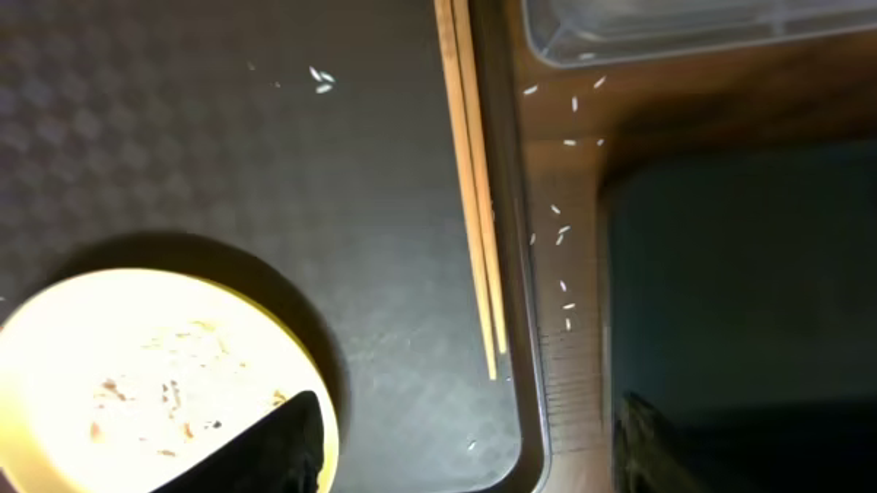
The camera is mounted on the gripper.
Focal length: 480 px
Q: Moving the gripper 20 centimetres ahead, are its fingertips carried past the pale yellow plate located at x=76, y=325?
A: Yes.
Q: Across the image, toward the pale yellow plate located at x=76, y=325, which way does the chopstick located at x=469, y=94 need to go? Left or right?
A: left
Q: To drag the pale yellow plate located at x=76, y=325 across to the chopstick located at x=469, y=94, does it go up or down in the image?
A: up
